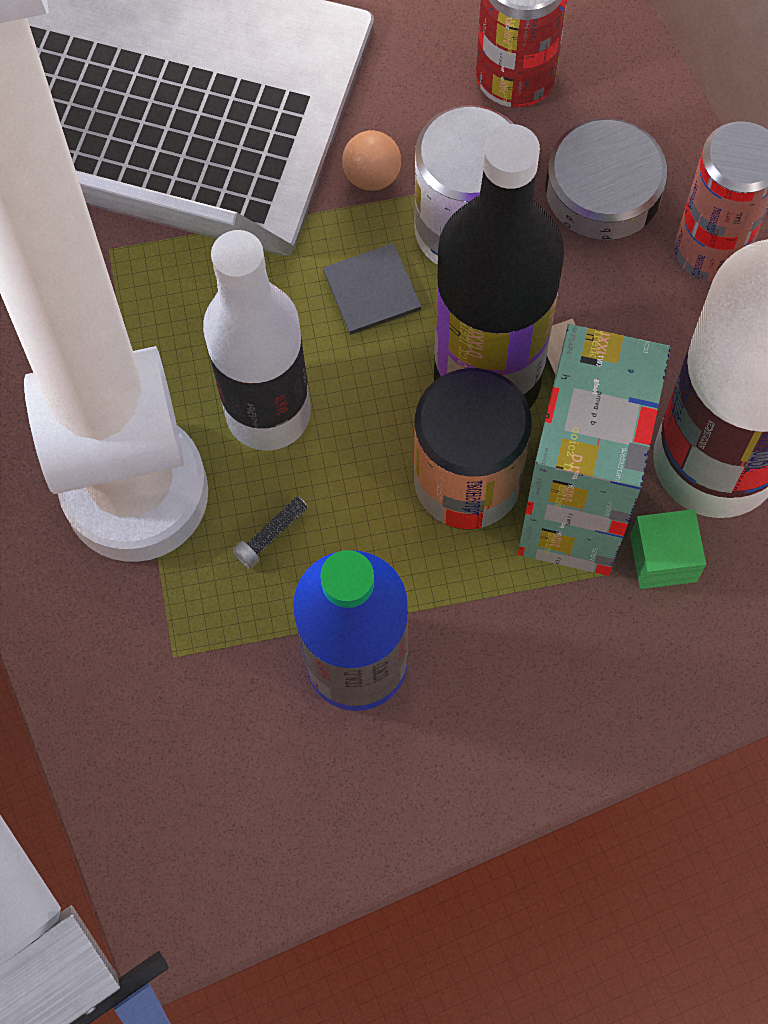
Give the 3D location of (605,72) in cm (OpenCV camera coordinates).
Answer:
(16.7, -33.1, 129.6)

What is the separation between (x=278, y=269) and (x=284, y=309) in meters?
0.195

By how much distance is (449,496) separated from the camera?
111.7cm

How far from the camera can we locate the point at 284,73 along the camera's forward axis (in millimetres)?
1284

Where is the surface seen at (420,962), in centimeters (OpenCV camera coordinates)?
(3.6, 44.3, 169.1)

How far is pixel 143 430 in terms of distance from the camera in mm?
1026

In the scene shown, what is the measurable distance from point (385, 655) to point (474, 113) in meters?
0.382

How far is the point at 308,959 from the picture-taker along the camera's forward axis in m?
1.693

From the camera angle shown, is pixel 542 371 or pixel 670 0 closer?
pixel 542 371

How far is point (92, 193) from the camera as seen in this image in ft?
3.653

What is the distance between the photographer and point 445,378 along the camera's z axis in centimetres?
109.2

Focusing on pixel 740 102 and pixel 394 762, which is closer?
pixel 394 762

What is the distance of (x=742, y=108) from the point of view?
5.640 feet

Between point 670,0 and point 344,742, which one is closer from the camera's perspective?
point 344,742

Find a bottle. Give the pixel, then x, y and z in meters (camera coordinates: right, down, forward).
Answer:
[255,347], at (-0.079, -0.101, 1.052)

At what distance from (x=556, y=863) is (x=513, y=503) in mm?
666

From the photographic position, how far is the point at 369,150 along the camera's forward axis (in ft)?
4.026

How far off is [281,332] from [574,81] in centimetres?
38.0
